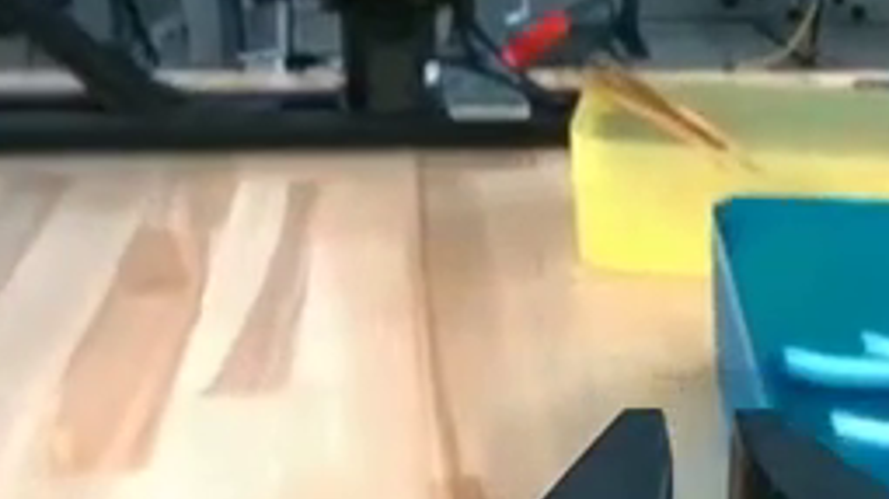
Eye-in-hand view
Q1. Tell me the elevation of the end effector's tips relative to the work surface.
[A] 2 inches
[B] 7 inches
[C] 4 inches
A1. [B] 7 inches

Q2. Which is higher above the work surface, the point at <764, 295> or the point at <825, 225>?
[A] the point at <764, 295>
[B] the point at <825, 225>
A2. [B] the point at <825, 225>

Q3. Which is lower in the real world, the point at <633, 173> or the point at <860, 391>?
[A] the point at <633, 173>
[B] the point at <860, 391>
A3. [B] the point at <860, 391>

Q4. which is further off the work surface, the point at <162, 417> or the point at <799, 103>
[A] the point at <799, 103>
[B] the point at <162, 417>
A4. [A] the point at <799, 103>

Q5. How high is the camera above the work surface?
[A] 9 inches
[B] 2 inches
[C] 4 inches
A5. [A] 9 inches

